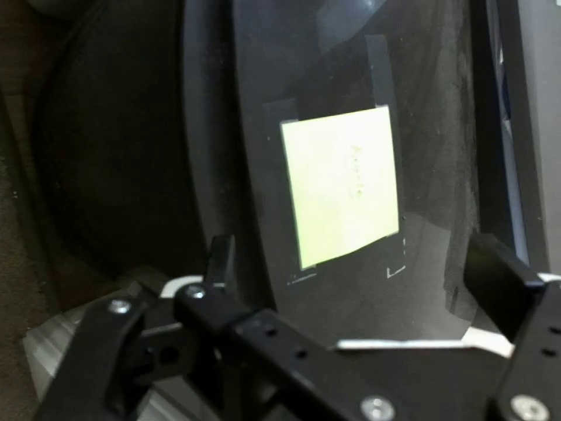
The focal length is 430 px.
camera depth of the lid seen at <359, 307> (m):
0.252
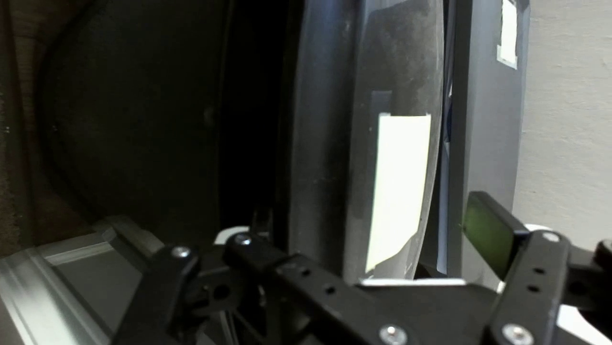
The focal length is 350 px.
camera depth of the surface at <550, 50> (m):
0.583
